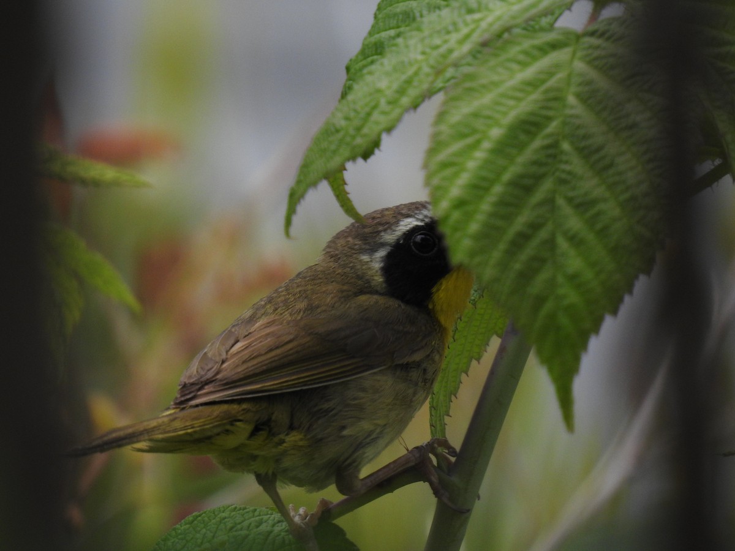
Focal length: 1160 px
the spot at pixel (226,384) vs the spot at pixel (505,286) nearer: spot at pixel (505,286)
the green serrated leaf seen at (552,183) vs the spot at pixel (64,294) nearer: green serrated leaf seen at (552,183)
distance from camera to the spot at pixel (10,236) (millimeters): 238
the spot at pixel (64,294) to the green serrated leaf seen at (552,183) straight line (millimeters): 158
